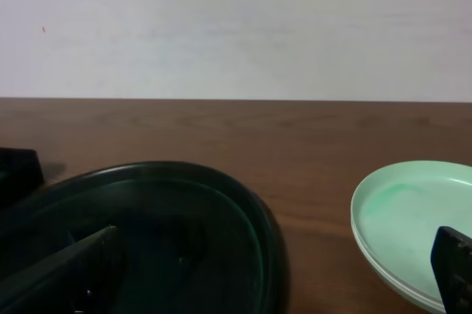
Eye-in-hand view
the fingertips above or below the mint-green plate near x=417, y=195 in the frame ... Below
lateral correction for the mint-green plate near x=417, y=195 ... Right
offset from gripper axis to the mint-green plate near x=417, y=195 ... 15.5 centimetres to the right and 12.3 centimetres down
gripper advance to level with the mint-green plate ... 21.1 centimetres
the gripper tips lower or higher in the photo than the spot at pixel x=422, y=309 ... Higher
